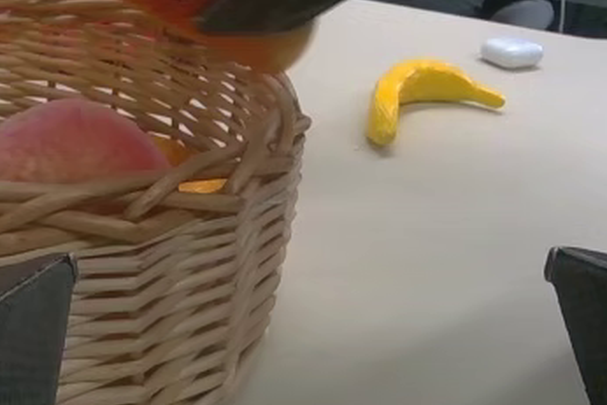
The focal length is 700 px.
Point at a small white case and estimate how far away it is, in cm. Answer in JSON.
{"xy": [509, 53], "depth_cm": 66.5}
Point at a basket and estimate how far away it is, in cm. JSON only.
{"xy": [178, 265], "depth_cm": 21.0}
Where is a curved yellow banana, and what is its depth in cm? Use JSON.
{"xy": [416, 81], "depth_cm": 52.4}
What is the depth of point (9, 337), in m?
0.08
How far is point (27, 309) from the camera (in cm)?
8.2
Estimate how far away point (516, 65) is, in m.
0.68
